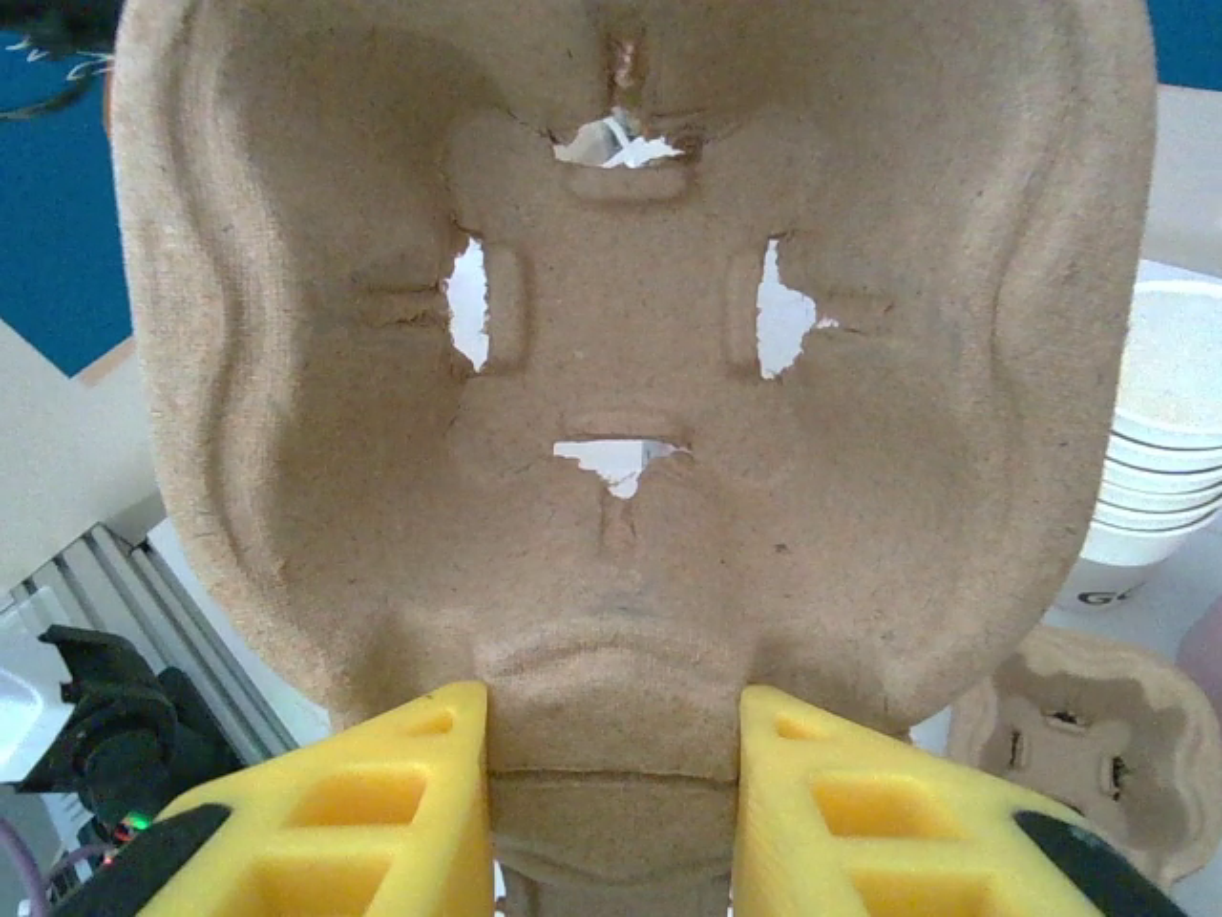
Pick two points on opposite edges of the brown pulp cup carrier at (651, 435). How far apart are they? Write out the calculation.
Actual span: about 10.2 cm
Edges: (160, 484), (1114, 390)
Span in the image = sqrt((1114 - 160)^2 + (484 - 390)^2) = 959 px
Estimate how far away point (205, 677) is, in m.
0.564
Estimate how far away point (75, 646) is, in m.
0.419
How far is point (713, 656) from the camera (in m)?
0.087
